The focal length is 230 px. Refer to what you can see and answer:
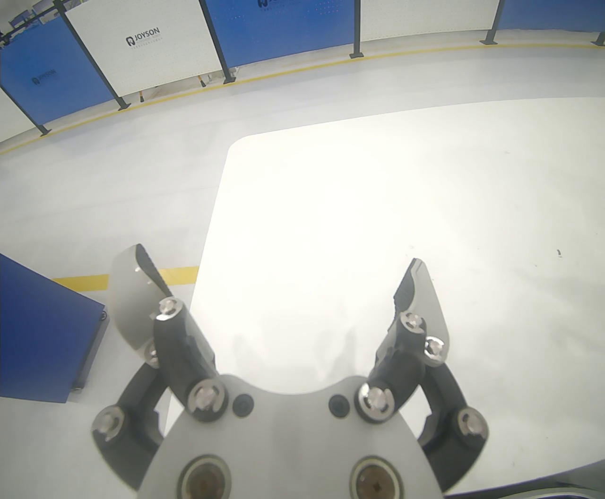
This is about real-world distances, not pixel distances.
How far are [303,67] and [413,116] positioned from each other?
277.9 cm

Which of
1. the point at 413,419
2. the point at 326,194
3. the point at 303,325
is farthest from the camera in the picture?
the point at 326,194

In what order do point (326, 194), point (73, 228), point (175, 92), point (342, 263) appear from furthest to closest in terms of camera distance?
point (175, 92), point (73, 228), point (326, 194), point (342, 263)

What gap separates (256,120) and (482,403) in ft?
7.650

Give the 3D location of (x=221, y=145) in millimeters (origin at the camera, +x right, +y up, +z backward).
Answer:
(-611, 880, -1891)

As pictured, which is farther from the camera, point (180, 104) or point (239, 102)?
point (180, 104)

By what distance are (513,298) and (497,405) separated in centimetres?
11.8

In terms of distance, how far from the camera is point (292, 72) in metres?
2.570

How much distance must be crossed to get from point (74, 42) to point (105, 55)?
14.81 inches

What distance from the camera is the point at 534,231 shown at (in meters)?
0.283

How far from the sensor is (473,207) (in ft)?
1.051

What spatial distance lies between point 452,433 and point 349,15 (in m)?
3.216

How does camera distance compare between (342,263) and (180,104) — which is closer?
(342,263)

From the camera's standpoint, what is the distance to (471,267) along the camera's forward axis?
27.2cm

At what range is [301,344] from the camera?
25.5 centimetres

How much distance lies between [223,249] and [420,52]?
10.511 ft

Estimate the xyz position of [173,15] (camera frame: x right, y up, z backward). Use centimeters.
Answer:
(-128.0, 249.0, -219.4)

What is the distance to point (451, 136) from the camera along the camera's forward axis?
42.0 cm

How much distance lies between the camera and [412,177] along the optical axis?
0.374 metres

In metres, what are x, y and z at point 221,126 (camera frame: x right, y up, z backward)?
(-0.682, 1.155, -2.099)

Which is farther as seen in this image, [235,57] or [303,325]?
[235,57]

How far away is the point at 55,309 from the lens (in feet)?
2.567

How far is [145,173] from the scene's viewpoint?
1841 millimetres
